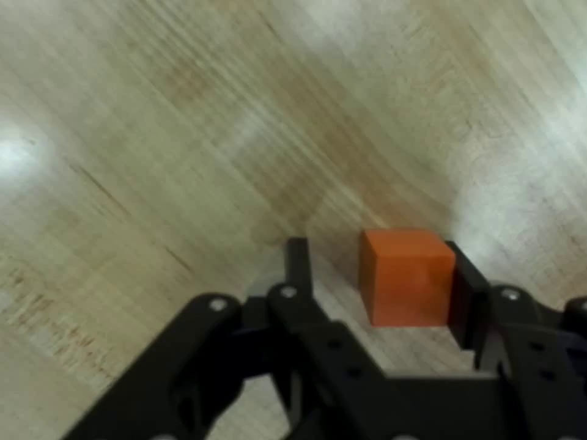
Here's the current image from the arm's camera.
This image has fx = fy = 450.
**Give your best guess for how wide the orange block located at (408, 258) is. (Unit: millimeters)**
32 mm

